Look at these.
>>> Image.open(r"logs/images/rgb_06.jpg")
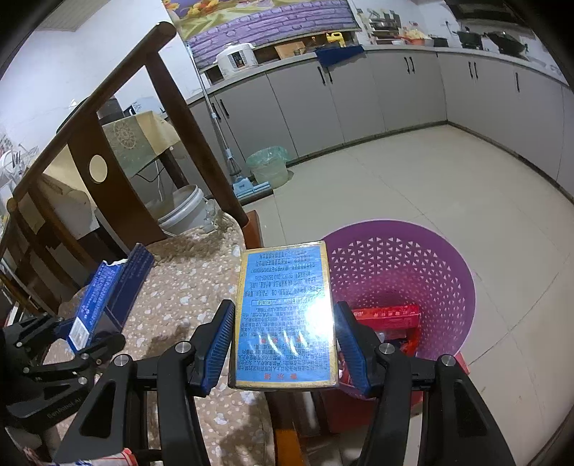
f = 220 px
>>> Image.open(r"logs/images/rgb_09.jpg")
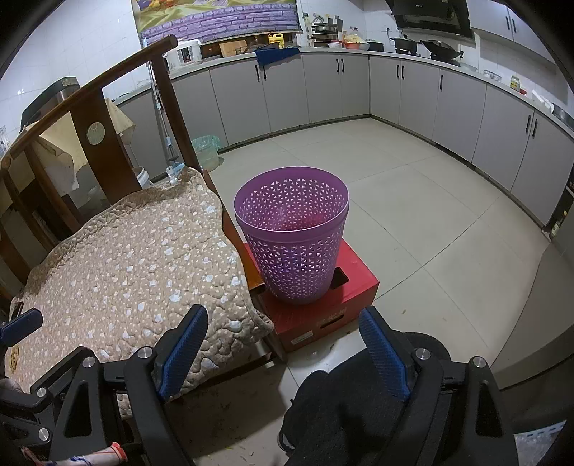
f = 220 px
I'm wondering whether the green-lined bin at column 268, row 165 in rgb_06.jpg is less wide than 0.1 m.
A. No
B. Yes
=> A
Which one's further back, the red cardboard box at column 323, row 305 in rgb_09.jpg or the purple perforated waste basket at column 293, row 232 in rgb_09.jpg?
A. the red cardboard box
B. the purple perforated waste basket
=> A
